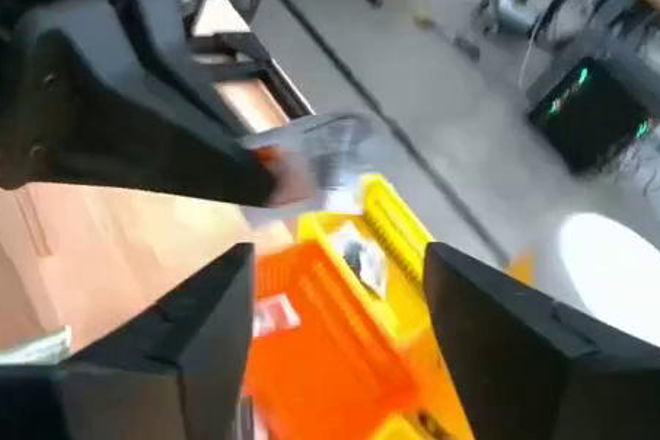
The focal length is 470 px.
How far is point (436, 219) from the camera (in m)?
1.864
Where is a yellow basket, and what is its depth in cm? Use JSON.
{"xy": [388, 223], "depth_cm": 50.1}
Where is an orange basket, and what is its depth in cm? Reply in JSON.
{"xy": [330, 382], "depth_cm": 39.3}
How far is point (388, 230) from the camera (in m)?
0.502
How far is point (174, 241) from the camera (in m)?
0.428
